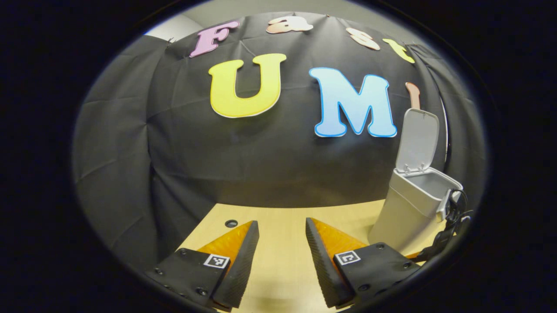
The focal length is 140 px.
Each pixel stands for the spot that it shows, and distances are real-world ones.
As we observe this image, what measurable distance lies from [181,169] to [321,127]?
73.6 centimetres

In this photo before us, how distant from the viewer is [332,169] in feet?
1.733

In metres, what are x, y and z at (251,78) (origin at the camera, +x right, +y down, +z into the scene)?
(-0.110, -0.390, 0.482)

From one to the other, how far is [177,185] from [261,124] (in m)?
0.650

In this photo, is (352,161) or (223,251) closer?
(223,251)

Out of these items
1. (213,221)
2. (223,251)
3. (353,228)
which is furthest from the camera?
(213,221)

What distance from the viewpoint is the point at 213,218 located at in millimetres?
538

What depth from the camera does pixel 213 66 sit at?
48.4 centimetres

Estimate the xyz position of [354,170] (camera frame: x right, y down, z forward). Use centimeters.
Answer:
(31.9, 4.6, 51.5)

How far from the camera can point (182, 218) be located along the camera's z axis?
2.402ft

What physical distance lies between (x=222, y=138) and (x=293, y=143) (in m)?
0.302

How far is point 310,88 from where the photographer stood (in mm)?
464

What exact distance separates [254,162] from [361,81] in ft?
2.013

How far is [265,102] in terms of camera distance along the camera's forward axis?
1.609ft

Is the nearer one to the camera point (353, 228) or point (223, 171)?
point (353, 228)

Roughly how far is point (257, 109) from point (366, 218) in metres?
0.689

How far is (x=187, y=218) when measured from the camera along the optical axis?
2.372 feet

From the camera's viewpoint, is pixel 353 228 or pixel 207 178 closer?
pixel 353 228

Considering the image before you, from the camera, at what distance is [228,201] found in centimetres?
63.9

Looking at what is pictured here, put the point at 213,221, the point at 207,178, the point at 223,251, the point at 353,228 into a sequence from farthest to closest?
the point at 207,178 → the point at 213,221 → the point at 353,228 → the point at 223,251

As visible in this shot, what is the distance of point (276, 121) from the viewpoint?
20.24 inches

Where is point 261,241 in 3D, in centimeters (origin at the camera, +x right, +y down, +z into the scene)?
(-6.0, 32.5, 41.9)

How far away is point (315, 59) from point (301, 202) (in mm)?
727
